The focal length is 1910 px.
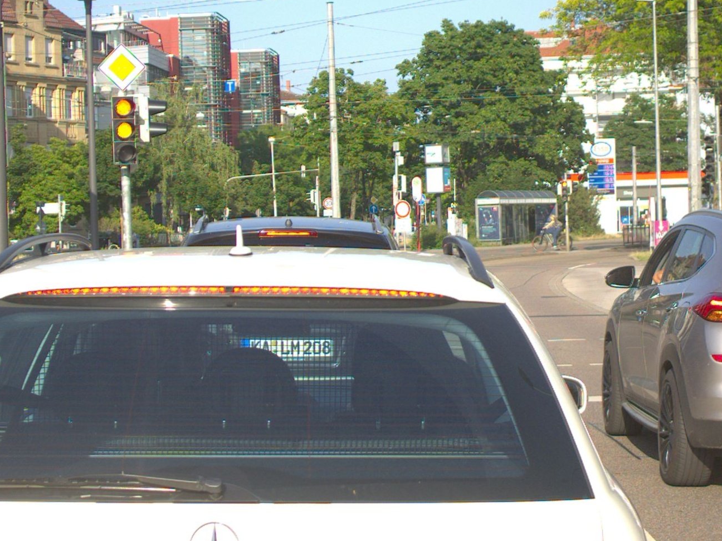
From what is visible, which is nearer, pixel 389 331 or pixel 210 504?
pixel 210 504

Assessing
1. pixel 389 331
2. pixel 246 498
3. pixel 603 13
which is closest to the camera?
pixel 246 498

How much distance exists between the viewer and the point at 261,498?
3346mm

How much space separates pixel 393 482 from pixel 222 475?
1.13 ft

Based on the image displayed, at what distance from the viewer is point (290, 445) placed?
3.42 m

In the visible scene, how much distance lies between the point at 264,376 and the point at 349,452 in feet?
0.71

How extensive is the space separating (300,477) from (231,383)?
29 cm

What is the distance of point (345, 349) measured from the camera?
3.65 metres

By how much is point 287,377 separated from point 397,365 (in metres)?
0.23

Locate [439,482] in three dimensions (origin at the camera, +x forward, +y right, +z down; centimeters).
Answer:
(348, 14, 38)

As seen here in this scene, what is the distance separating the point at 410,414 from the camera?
351 cm

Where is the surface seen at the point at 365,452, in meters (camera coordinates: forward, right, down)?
(3.38, 0.01, 0.32)

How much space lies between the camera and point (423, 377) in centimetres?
356

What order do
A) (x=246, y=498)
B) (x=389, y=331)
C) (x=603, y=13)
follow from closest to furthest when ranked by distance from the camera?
(x=246, y=498), (x=389, y=331), (x=603, y=13)

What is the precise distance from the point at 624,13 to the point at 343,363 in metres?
68.1

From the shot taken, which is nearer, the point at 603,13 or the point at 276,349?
the point at 276,349

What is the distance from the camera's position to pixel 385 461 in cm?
381

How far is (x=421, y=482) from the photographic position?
11.7 ft

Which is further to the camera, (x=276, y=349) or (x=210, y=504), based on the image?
(x=276, y=349)

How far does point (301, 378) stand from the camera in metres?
3.59

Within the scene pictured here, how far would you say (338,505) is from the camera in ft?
10.9

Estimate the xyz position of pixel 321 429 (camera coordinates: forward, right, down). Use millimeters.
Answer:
(3360, -69, 278)

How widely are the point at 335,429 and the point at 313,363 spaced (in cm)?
21
